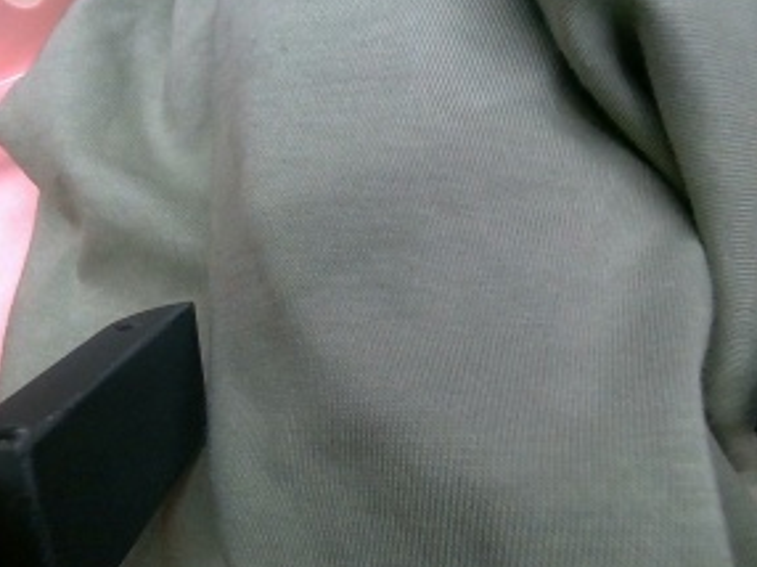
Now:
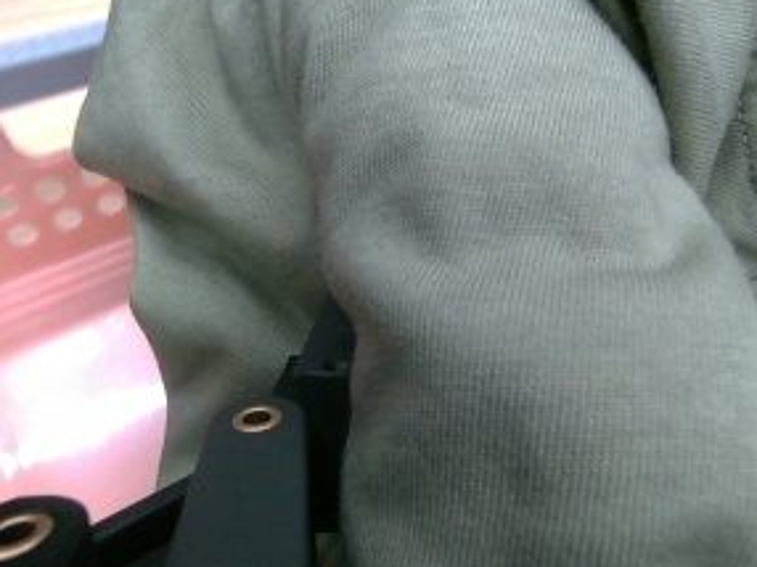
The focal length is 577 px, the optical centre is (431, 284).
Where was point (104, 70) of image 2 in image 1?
out of view
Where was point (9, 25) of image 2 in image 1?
out of view
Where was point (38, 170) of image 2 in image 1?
out of view
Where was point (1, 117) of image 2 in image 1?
out of view
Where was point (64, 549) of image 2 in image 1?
on the gripper
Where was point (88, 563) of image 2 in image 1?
on the gripper
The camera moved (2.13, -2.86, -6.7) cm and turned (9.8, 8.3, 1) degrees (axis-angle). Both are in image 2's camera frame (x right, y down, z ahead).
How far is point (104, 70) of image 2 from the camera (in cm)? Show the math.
Match in image 1: out of view, so can't triangulate
Depth by eye ≈ 12.4 cm
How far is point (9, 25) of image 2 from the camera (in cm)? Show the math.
Match in image 1: out of view, so can't triangulate
Depth by eye ≈ 29.4 cm
